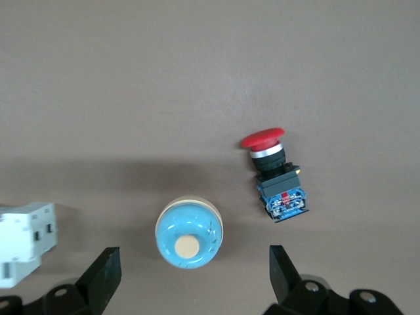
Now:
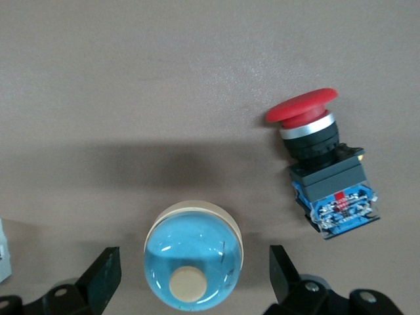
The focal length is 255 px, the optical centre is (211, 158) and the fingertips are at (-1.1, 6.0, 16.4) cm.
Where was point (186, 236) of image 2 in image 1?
[186, 217]
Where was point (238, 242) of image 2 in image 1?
[220, 223]
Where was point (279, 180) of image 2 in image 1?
[249, 185]
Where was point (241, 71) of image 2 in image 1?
[227, 111]
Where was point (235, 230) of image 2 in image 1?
[218, 216]
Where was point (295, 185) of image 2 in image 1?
[258, 187]
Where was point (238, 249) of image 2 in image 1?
[219, 228]
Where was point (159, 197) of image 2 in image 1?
[166, 194]
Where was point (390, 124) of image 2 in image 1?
[321, 151]
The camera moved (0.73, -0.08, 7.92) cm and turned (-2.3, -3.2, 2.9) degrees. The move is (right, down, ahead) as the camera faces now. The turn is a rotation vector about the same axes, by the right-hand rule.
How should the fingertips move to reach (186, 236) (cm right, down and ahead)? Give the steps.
Same point in image 1: (186, 217)
Lens distortion: small
With the camera's turn undone = (186, 217) rotated by (2.3, 3.2, -2.9) degrees = (203, 207)
Parallax in y = 207 - 236 = -29 px
Pixels from centre = 207 - 158 = 49 px
Depth = (focal length * move down - pixels from centre * move ahead) / parallax = (255 * (-0.08) - 49 * 7.92) / (-29) = (-20.4 - 388.08) / (-29) = -408.48 / (-29) = 14.1 cm
Right of the camera = (x - centre x) * depth / focal length = (186 - 211) * 14.1 / 255 = -1.4 cm
Down from the camera = (y - centre y) * depth / focal length = (236 - 158) * 14.1 / 255 = 4.3 cm
From the fingertips = (right, down, depth) - fingertips = (-1.4, 4.3, 14.1) - (-1.1, 6.0, 16.4) = (-0.3, -1.7, -2.3) cm
Would the fingertips close on that exact spot? no
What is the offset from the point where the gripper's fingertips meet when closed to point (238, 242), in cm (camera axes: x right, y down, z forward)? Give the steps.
Same point in image 1: (220, 223)
Lens distortion: small
With the camera's turn undone = (220, 223) rotated by (2.3, 3.2, -2.9) degrees = (237, 212)
Parallax in y = 212 - 242 = -30 px
Pixels from centre = 212 - 158 = 54 px
Depth = (focal length * move down - pixels from centre * move ahead) / parallax = (255 * (-0.08) - 54 * 7.92) / (-30) = (-20.4 - 427.68) / (-30) = -448.08 / (-30) = 14.9 cm
Right of the camera = (x - centre x) * depth / focal length = (238 - 211) * 14.9 / 255 = 1.6 cm
Down from the camera = (y - centre y) * depth / focal length = (242 - 158) * 14.9 / 255 = 4.9 cm
From the fingertips = (right, down, depth) - fingertips = (1.6, 4.9, 14.9) - (-1.1, 6.0, 16.4) = (2.7, -1.1, -1.5) cm
Would the fingertips close on that exact spot? maybe
